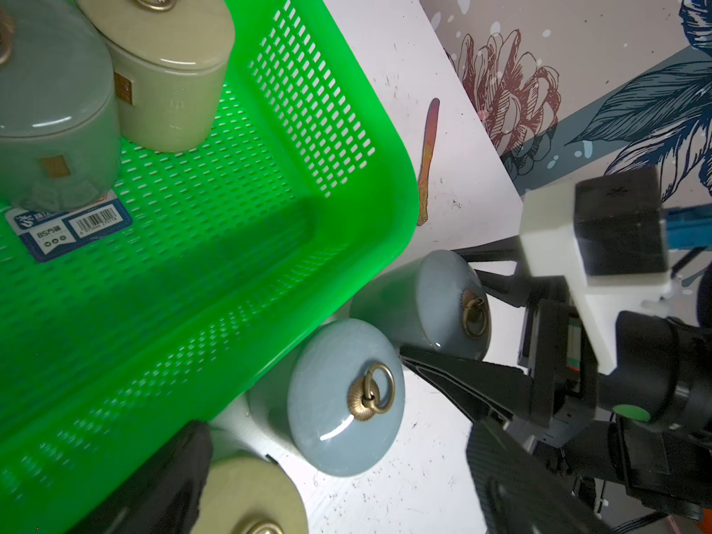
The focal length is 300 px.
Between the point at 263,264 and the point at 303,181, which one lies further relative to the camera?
the point at 303,181

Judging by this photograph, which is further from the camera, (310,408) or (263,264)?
(263,264)

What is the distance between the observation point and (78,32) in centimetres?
13.0

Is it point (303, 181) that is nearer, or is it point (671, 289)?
point (671, 289)

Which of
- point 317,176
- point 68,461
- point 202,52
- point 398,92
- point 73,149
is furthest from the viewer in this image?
point 398,92

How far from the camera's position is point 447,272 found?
8.45 inches

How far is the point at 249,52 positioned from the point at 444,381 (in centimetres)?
29.4

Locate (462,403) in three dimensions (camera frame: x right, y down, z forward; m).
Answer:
(0.068, 0.082, 0.199)

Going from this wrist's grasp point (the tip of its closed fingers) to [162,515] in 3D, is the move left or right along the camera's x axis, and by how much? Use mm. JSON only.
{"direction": "left", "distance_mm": 42}

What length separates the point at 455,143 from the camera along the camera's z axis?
18.79 inches

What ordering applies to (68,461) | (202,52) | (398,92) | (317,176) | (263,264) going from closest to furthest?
(68,461)
(202,52)
(263,264)
(317,176)
(398,92)

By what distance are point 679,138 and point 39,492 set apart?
28.75 inches

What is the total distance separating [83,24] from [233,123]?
0.444ft

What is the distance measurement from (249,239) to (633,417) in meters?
0.27

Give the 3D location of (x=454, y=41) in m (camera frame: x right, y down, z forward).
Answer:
(0.192, -0.415, 0.591)

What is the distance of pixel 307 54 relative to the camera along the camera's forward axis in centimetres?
23.4

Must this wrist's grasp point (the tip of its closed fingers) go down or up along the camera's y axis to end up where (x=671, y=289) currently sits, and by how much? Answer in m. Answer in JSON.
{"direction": "up", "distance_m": 0.041}

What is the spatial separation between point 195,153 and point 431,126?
0.34 metres

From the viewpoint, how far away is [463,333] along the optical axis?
20.8cm

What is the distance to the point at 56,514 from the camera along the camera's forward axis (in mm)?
93

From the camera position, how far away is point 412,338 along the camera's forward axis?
0.662 ft

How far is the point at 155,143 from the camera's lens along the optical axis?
20.9 cm

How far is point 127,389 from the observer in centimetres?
16.4

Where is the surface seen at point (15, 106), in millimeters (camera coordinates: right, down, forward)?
(-139, -61, 114)

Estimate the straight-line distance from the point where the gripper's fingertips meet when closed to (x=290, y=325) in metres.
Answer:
0.07

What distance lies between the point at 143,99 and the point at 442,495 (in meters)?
0.39

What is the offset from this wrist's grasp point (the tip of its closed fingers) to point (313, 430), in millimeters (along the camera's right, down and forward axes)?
(-17, 28, 55)
